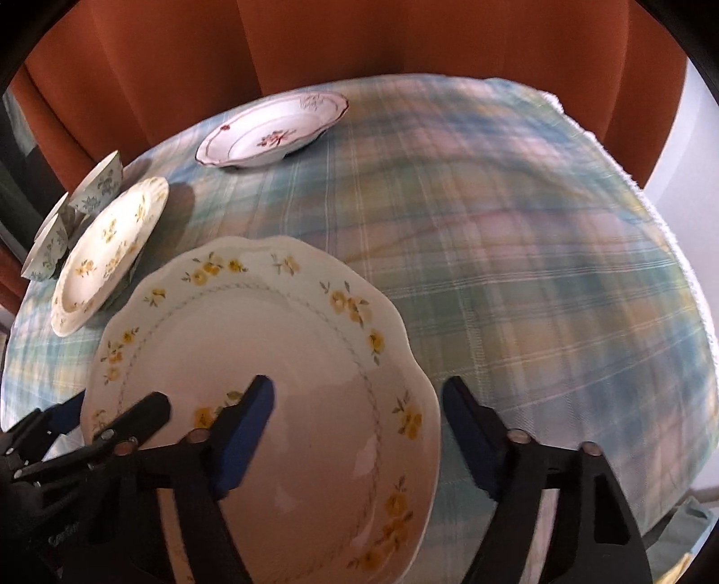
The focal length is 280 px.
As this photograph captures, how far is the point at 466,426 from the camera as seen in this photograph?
3.23 inches

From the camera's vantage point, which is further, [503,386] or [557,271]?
[557,271]

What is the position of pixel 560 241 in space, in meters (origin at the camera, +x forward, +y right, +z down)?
(0.160, 0.149, -0.049)

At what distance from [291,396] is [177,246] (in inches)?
7.14

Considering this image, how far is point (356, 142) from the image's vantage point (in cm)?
24.5

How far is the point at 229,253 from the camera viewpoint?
148mm

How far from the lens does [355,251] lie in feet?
0.573

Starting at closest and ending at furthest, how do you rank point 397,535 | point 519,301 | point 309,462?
point 397,535, point 309,462, point 519,301

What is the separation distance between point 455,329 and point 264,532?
14.7cm

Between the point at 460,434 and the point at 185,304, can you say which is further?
the point at 185,304

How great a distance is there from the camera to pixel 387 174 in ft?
0.688

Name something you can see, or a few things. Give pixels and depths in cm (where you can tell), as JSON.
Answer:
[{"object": "round yellow-flowered plate", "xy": [107, 256]}, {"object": "scalloped plate", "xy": [252, 324], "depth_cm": 14.5}]

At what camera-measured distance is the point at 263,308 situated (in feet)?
0.476

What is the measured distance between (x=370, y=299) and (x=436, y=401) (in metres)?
0.050

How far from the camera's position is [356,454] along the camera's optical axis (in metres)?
0.112

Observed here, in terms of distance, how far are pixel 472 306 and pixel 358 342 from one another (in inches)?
2.81

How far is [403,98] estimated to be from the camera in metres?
0.294

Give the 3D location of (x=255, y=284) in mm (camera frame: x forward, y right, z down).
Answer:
(148, -57, -13)
